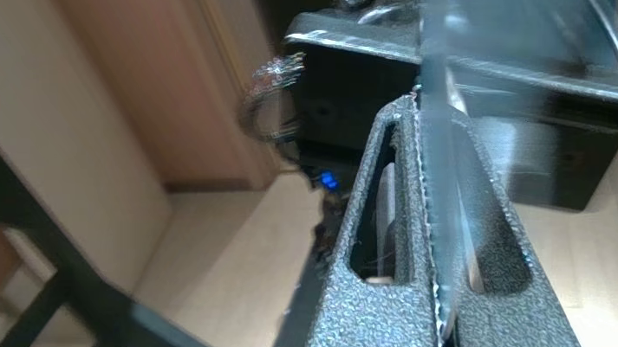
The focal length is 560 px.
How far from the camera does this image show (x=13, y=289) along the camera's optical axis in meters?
1.273

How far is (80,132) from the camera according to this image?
133.5 centimetres

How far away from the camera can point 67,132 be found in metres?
1.307

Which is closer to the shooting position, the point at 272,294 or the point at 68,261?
the point at 68,261

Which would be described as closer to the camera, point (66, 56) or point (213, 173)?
point (66, 56)

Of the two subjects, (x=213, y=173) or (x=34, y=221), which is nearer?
(x=34, y=221)

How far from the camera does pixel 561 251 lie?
114.2 centimetres

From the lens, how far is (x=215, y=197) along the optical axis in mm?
1572

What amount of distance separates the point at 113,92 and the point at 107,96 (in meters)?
0.028

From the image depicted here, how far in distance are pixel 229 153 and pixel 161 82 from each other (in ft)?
0.812

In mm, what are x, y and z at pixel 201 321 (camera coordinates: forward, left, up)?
(1273, 236, -326)

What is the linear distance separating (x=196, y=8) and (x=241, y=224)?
540 mm

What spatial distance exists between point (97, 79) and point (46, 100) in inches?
6.16

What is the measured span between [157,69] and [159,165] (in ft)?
0.998

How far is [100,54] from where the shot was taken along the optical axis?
1385mm

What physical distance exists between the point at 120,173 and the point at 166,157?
15.4 centimetres

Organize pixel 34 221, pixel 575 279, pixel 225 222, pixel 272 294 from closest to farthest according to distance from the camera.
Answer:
pixel 34 221 < pixel 575 279 < pixel 272 294 < pixel 225 222

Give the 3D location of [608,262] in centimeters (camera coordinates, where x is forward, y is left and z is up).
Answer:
(107.9, -60.4, -18.1)

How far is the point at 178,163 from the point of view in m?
1.567

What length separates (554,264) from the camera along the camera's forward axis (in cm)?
113.5

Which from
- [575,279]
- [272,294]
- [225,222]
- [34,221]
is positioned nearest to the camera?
[34,221]

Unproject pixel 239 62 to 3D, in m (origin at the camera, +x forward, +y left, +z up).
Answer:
(1.365, 0.169, 0.271)

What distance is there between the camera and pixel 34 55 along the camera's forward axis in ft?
4.077
